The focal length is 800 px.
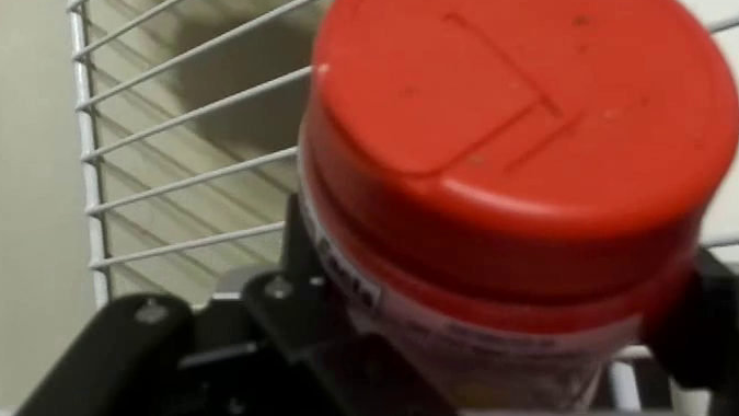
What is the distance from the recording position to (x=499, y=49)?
11.8 cm

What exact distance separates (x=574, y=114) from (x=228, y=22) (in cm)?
42.1

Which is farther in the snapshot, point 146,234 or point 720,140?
point 146,234

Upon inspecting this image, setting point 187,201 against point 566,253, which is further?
point 187,201

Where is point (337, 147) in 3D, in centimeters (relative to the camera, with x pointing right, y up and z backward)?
(-0.4, 0.8, -10.9)

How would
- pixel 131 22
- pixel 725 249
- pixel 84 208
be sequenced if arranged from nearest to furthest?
pixel 725 249 < pixel 84 208 < pixel 131 22

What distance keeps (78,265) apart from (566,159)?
0.329 m

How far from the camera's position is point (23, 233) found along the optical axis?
37.0cm

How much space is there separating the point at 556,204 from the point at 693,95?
3.0 centimetres

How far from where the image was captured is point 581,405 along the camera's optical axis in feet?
0.460

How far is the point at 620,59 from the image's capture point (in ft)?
0.390

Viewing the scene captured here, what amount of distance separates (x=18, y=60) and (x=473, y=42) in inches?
12.88

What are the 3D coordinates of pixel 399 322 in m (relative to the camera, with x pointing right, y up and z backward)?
(0.004, -0.016, -0.119)

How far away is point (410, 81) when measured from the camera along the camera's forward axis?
4.44 inches

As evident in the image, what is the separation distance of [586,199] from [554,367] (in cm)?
3.1

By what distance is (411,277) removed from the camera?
113 mm

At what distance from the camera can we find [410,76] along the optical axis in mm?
113

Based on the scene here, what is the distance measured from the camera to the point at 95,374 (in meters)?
0.101

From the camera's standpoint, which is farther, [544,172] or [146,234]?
[146,234]

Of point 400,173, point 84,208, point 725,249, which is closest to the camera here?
point 400,173

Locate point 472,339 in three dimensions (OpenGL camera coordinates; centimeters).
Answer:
(1.4, -1.8, -11.6)

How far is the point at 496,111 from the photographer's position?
11.1 centimetres
